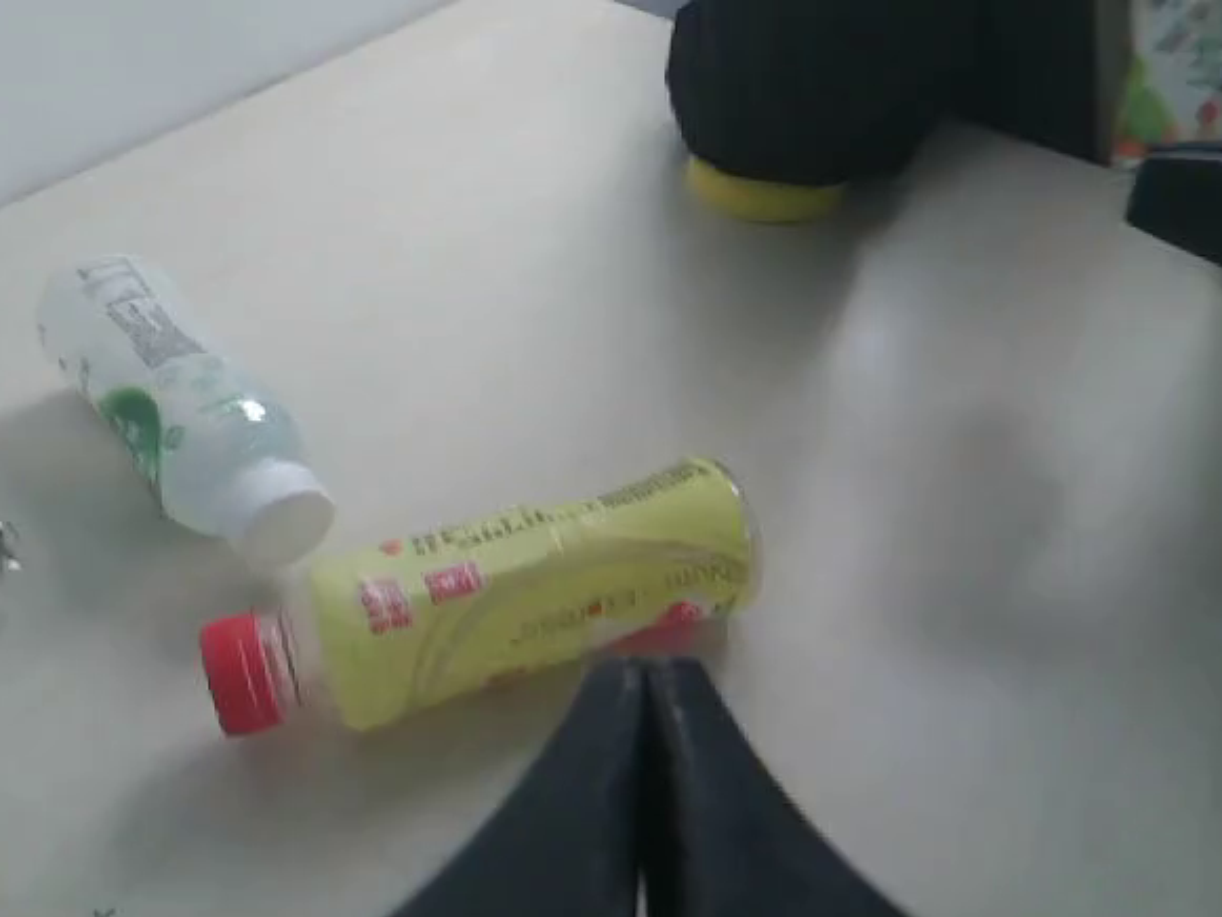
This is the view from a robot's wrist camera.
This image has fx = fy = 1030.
**Question:** What's the grasp width for the yellow bottle located at <522, 592>? Answer in a sentence.
**Answer:** Width-wise, the yellow bottle located at <522, 592> comes in at 2.3 in.

**Question:** How long is the yellow bottle located at <522, 592>? Answer in a sentence.
**Answer:** The longest measurement of the yellow bottle located at <522, 592> is around 7.7 in.

**Question:** Which one's nearer, the white-green labelled bottle located at <175, 409> or the yellow underside? Answer in a sentence.
**Answer:** In the depth comparison of the white-green labelled bottle located at <175, 409> and the yellow underside, the closer one is the white-green labelled bottle.

